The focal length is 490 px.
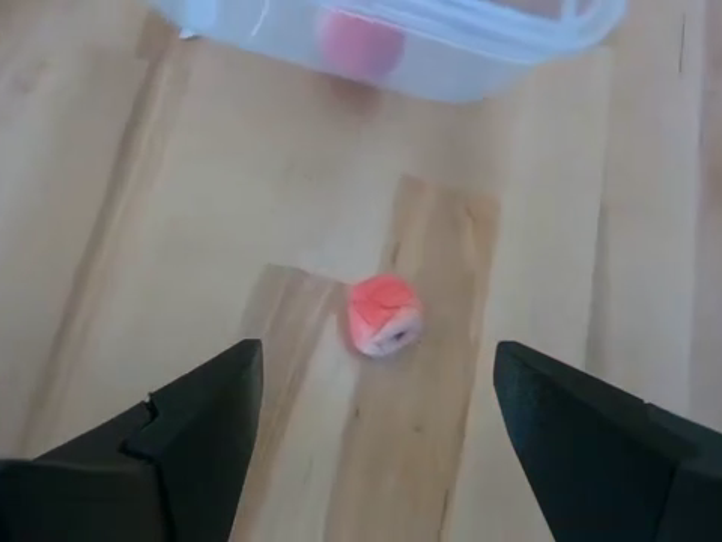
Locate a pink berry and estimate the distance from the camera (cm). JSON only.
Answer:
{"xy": [385, 315], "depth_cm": 15.9}

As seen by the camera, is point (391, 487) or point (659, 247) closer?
point (391, 487)

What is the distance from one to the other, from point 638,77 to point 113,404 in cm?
26.2

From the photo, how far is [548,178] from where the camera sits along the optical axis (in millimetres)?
210

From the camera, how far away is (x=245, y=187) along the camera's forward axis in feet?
0.589

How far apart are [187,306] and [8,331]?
57 mm

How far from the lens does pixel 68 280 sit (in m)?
0.159

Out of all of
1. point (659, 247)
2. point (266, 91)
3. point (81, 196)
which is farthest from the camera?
point (659, 247)

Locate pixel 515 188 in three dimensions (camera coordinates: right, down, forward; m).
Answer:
(0.063, -0.034, 0.205)

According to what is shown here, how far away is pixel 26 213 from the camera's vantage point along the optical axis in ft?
0.526

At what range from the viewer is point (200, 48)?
187 millimetres

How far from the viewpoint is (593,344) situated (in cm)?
19.7

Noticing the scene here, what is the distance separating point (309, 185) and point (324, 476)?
0.343 feet

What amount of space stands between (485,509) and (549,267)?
96mm

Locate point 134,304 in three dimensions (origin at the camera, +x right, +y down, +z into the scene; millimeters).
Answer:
(-77, 12, 162)

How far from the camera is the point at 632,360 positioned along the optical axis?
0.199 meters

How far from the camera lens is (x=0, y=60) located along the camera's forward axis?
0.555ft

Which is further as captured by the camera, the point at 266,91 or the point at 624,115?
the point at 624,115
